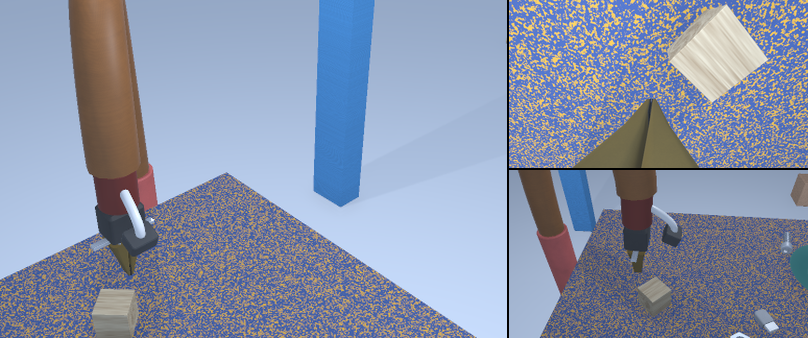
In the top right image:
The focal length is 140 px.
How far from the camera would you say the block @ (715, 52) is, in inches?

around 4.1 inches

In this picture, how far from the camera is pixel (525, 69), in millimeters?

around 169 millimeters

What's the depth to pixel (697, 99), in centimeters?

around 18.1 centimeters

